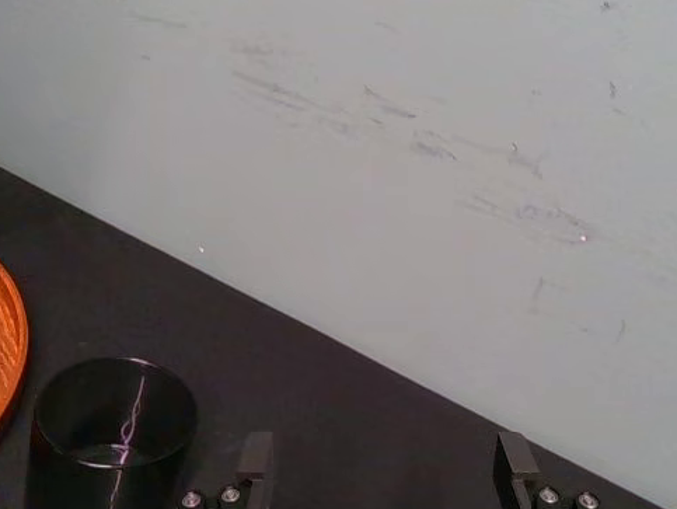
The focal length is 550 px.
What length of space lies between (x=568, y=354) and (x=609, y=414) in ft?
0.186

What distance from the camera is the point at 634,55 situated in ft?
1.063

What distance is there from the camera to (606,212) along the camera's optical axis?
1.160 ft

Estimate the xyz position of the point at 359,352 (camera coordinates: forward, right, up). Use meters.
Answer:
(0.437, 0.017, -0.079)

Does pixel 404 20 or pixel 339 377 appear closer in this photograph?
pixel 404 20

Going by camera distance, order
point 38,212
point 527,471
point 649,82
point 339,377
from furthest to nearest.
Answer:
1. point 38,212
2. point 339,377
3. point 649,82
4. point 527,471

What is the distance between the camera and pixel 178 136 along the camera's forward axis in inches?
17.54

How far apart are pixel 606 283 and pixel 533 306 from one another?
0.051 m

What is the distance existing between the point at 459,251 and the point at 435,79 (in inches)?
4.69

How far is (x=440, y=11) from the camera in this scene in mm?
354

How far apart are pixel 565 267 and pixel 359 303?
156 millimetres

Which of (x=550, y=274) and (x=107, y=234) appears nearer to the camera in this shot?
(x=550, y=274)

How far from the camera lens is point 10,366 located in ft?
0.998

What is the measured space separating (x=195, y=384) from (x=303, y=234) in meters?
0.144

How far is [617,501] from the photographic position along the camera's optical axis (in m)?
0.378

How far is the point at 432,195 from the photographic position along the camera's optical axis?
390 millimetres

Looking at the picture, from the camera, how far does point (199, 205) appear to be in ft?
1.501

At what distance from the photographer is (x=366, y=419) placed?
1.210ft

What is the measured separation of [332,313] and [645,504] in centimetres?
27.5

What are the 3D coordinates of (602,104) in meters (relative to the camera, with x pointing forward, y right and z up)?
(0.337, 0.163, 0.093)

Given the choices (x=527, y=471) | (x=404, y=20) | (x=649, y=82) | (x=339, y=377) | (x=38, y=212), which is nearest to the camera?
(x=527, y=471)

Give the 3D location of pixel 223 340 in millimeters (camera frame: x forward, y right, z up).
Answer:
(396, -82, -61)
